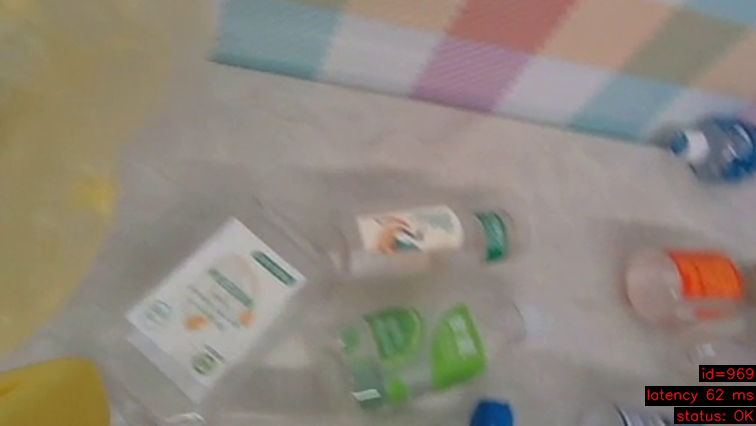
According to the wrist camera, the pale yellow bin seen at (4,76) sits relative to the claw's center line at 0.7 in up.
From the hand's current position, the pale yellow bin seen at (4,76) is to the left.
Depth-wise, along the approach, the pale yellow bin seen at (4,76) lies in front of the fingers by 3.2 in.
